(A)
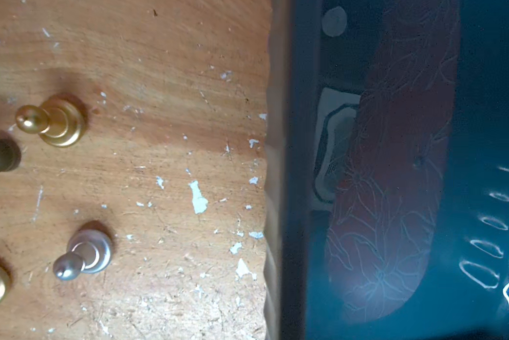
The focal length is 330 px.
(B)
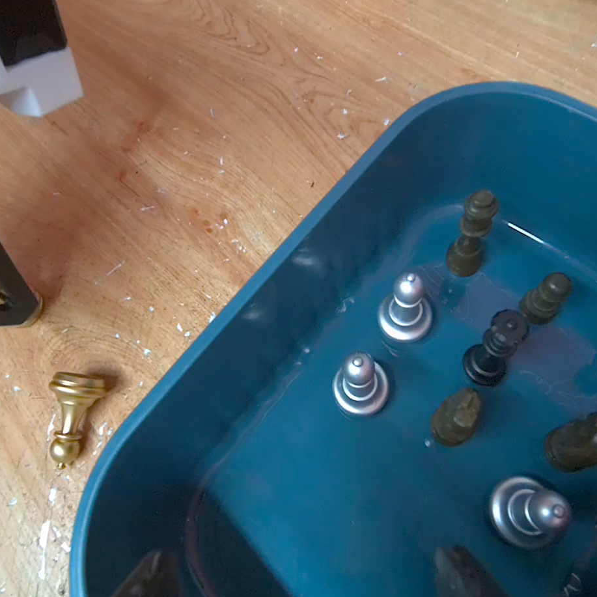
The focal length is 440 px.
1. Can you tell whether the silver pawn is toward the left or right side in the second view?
right
